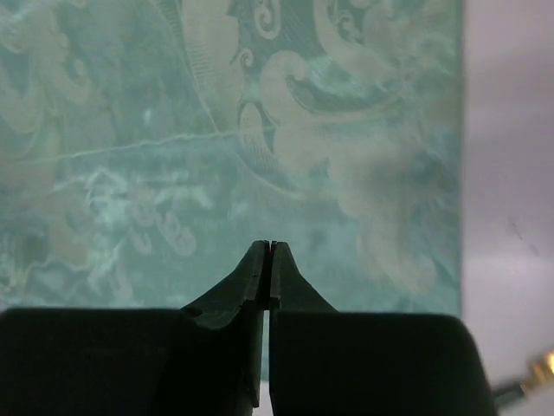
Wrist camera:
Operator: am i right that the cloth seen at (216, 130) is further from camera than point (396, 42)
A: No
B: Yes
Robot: B
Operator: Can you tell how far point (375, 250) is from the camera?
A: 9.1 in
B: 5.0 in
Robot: A
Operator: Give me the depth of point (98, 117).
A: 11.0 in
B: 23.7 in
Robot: A
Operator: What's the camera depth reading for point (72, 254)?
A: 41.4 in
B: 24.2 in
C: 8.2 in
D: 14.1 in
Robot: D
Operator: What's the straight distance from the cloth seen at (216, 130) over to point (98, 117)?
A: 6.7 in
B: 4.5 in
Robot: B
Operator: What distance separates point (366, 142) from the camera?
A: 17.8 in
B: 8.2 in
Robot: B
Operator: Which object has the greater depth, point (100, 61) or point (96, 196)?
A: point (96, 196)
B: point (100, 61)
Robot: A
